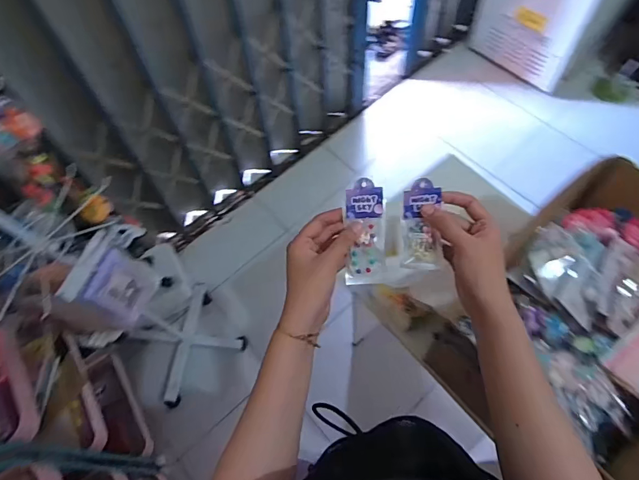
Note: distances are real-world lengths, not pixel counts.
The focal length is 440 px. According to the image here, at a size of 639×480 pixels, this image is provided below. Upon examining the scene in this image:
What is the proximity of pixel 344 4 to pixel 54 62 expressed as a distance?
0.942 m

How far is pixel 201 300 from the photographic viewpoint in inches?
61.66

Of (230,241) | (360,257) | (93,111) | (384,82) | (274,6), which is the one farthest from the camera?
(384,82)

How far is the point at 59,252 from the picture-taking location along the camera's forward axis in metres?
0.909

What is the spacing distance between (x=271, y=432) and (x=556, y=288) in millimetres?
502

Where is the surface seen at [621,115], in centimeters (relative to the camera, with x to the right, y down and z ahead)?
(138.7, -57.1, 200.9)

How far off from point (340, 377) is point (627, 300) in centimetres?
99.4

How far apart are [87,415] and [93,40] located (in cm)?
89.6

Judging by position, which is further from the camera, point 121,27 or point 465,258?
point 121,27

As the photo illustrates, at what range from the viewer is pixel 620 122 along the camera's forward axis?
203.9 cm

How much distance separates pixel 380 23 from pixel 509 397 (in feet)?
7.333

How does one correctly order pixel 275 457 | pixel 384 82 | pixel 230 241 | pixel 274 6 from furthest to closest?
pixel 384 82 > pixel 230 241 > pixel 274 6 > pixel 275 457

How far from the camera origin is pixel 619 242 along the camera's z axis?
69.1 centimetres

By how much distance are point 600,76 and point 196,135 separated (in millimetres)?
1821

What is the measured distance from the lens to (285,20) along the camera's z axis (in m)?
1.388

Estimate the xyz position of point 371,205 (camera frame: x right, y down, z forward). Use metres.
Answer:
(0.058, -0.039, 0.486)

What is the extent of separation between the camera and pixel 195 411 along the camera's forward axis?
4.697 ft

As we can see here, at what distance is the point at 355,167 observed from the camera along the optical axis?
1.967m

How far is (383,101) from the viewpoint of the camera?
79.00 inches

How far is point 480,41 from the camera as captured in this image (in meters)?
2.046

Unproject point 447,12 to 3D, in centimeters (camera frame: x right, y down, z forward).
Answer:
(58.6, -104.2, 200.1)

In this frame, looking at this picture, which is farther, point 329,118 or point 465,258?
point 329,118

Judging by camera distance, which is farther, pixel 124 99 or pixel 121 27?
pixel 124 99
